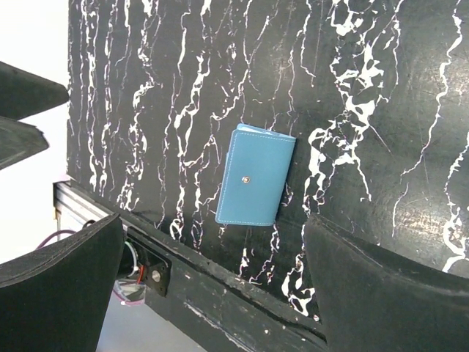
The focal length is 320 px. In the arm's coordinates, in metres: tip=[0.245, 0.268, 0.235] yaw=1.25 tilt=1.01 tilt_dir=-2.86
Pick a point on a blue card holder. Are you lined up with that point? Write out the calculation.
Blue card holder: pixel (258, 160)
Where the gripper would land if lowered vertically: (361, 180)
Gap right in the image ≈ -0.095 m
Gap up in the image ≈ 0.018 m
Image right, in the arm's axes = (cos(yaw), sin(yaw)) = (cos(1.25), sin(1.25)) = (0.315, 0.949)
Image up, in the arm's axes = (-sin(yaw), cos(yaw)) = (-0.949, 0.315)
Move = gap right × image right + gap up × image up = -0.095 × (0.315, 0.949) + 0.018 × (-0.949, 0.315) = (-0.047, -0.084) m
New position = tip + move = (0.245, 0.268) + (-0.047, -0.084) = (0.198, 0.184) m
Distance to move = √((-0.047)² + (-0.084)²) = 0.096 m
Lined up (within 0.02 m)? 0.096 ≥ 0.02, so no
